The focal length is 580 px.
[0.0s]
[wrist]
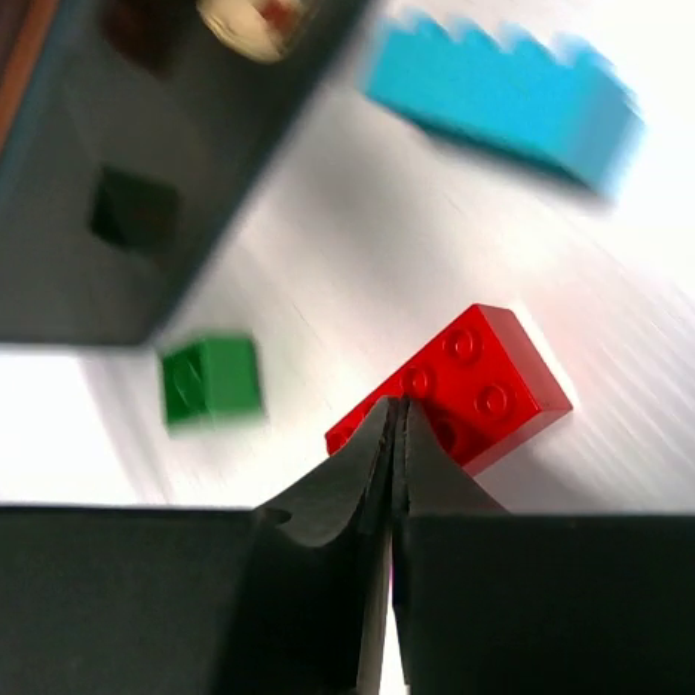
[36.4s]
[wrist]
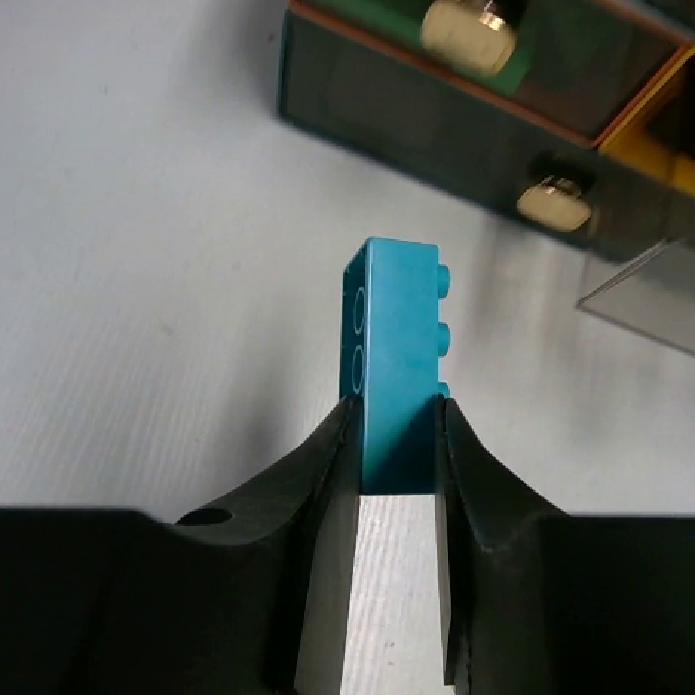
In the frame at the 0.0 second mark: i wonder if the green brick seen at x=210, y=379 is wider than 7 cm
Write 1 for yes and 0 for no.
0

